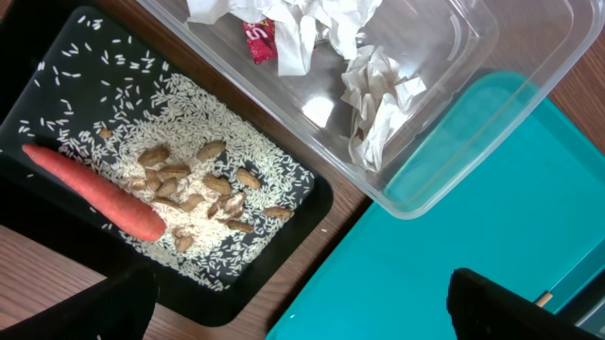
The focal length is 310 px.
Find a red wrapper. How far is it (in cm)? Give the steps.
Position in the image: (259, 31)
Edges: (258, 24), (265, 60)
Apparent span = √((265 - 258)² + (60 - 24)²) = 37 px
Real span ≈ 2.6 cm
Distance = focal length × real span / apparent span = 310 × 2.6 / 37 = 21.8 cm
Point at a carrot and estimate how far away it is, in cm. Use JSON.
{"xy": [123, 208], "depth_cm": 26.8}
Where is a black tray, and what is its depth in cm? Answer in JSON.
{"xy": [44, 213], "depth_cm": 27.1}
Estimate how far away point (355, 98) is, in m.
0.238
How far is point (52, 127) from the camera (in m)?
0.259
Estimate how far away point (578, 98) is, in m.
0.320
